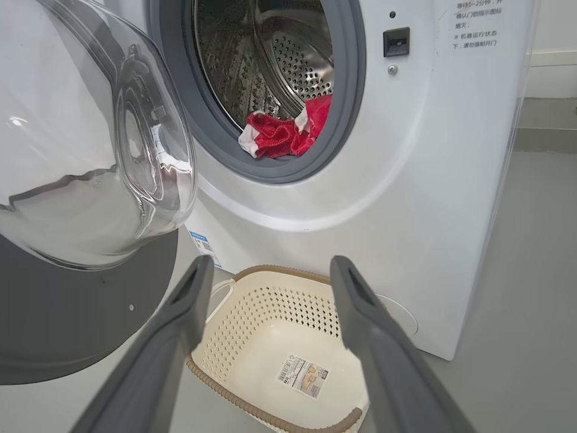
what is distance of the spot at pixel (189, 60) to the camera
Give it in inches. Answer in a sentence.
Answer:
Relative to the camera, the spot at pixel (189, 60) sits at a depth of 18.1 inches.
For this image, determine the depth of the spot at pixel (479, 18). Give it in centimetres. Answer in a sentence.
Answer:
In this image, the depth of the spot at pixel (479, 18) is roughly 21.2 centimetres.
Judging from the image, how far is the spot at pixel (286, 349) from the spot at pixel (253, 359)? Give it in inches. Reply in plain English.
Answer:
Straight-line distance, the spot at pixel (286, 349) to the spot at pixel (253, 359): 2.6 inches.
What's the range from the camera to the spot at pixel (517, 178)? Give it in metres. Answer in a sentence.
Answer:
From where the picture was taken, the spot at pixel (517, 178) is about 0.798 metres away.
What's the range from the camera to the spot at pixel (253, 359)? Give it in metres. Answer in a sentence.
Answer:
The spot at pixel (253, 359) lies at roughly 0.537 metres from the camera.
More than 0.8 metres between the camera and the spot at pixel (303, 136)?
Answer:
No.
